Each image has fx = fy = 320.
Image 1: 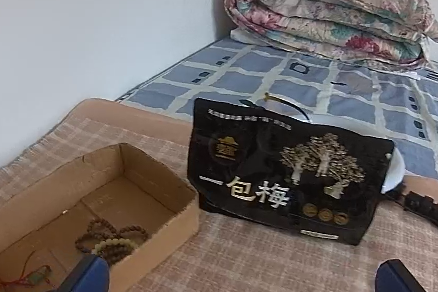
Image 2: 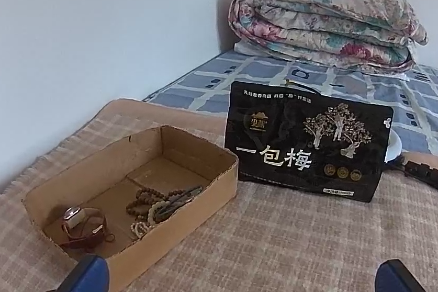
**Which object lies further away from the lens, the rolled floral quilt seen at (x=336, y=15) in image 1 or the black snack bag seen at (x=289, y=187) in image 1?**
The more distant is the rolled floral quilt.

